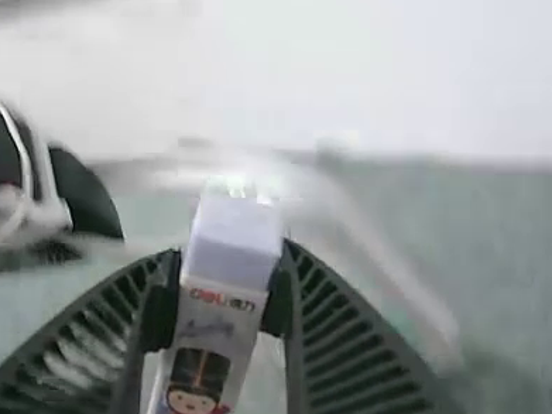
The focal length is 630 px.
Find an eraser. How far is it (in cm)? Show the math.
Pixel: (213, 336)
Endpoints: (175, 327), (253, 350)
Span in the image = sqrt((253 - 175)^2 + (350 - 327)^2) = 81 px
True span ≈ 1.6 cm
Depth = focal length * true span / span in the image = 630 * 1.6 / 81 = 12.4 cm
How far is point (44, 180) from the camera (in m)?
0.27
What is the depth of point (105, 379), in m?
0.09
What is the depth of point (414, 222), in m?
0.49
